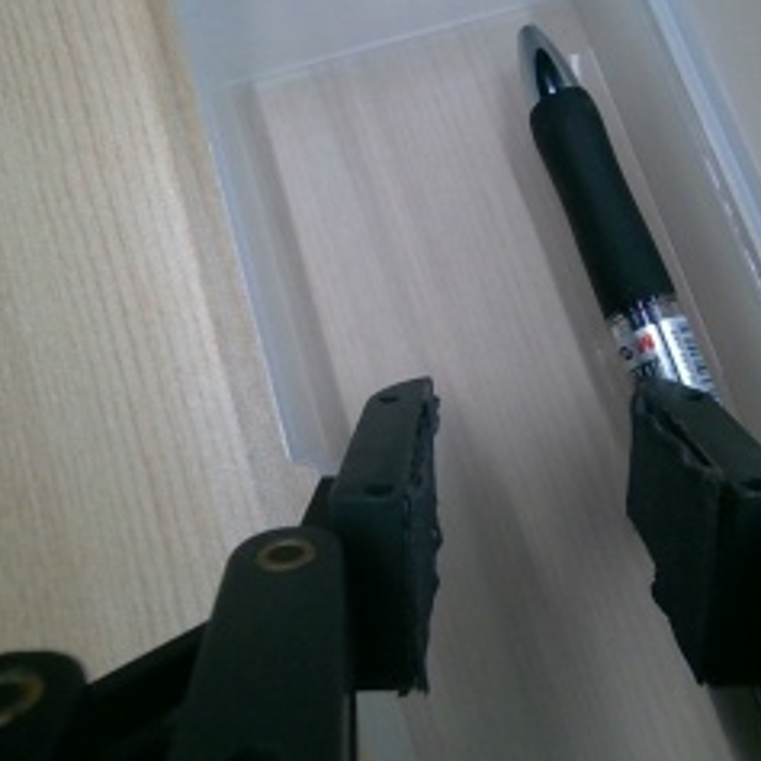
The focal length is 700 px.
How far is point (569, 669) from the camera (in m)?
0.107
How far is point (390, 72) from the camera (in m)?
0.128
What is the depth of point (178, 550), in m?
0.110
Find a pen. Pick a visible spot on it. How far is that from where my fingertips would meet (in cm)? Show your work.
Where the fingertips would meet: at (529, 425), depth ≈ 11.2 cm
Pen: at (627, 277), depth ≈ 11.2 cm
Forward = object depth − fingertip depth = 11.2 − 11.2 = 0.0 cm
Right of the fingertips ≈ 1.6 cm
Down from the fingertips ≈ -2.4 cm
Distance = √(forward² + right² + down²) = √(0.0² + 1.6² + (-2.4)²) = 2.9 cm
